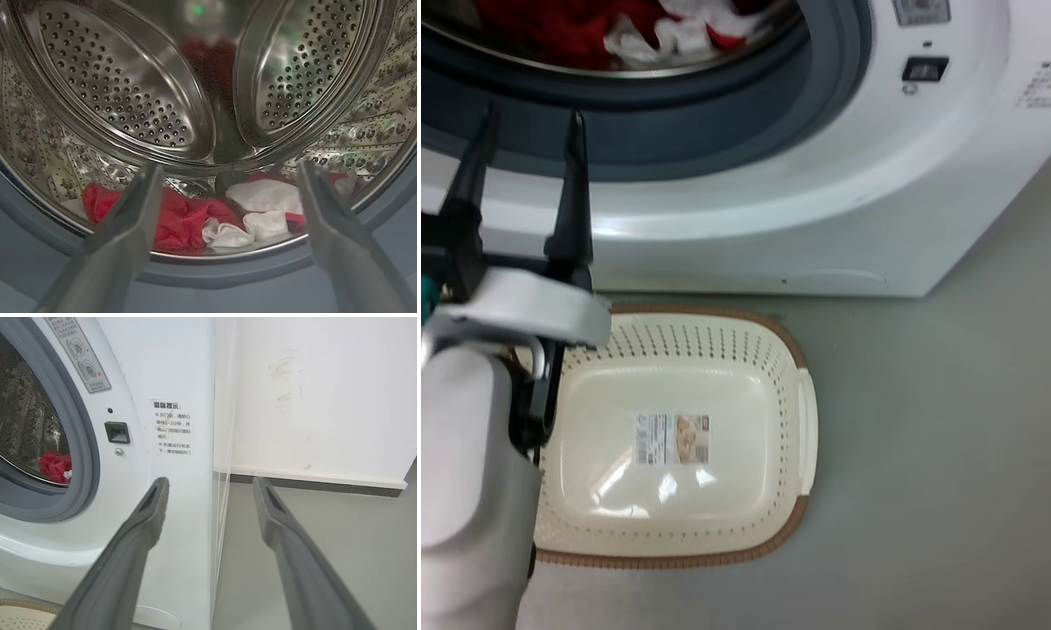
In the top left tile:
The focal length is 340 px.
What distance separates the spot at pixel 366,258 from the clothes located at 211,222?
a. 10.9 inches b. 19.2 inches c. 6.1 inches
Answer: a. 10.9 inches
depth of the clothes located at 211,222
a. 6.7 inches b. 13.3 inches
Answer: b. 13.3 inches
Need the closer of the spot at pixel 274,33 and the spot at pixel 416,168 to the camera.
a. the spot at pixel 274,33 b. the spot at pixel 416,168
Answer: b. the spot at pixel 416,168
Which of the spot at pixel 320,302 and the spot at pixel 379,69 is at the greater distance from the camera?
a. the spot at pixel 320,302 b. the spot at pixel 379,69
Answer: b. the spot at pixel 379,69
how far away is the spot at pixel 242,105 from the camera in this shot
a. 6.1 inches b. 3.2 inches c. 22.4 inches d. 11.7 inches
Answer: c. 22.4 inches
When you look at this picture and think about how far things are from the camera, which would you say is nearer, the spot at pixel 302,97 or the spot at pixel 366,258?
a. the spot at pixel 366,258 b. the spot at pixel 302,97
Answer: a. the spot at pixel 366,258
